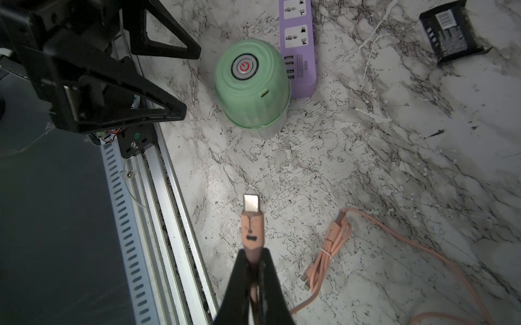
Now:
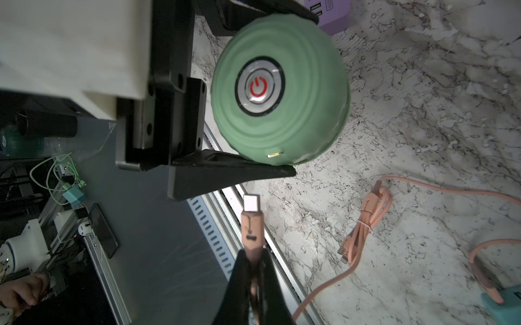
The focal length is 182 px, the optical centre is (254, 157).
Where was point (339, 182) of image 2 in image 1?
[293, 234]
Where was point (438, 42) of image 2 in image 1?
[379, 125]
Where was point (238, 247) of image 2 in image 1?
[169, 303]
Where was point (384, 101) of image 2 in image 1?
[338, 162]
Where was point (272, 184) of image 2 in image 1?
[224, 226]
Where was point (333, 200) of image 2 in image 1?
[285, 253]
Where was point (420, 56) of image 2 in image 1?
[366, 132]
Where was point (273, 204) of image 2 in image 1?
[221, 250]
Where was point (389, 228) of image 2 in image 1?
[336, 292]
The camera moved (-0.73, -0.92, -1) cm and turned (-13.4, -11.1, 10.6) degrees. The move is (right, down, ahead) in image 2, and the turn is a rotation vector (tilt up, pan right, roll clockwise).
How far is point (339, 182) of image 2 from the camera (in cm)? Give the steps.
Same point in image 1: (293, 234)
Lens distortion: small
Corrected for the turn = (293, 234) rotated by (13.4, 11.1, -10.6) degrees = (338, 180)
Disparity in y = 180 - 182 = -2 px, too small to triangulate
Depth ~ 25.8 cm
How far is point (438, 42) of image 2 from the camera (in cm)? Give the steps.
Same point in image 1: (379, 125)
Lens distortion: small, but non-square pixels can throw off triangulation
Depth ~ 20.7 cm
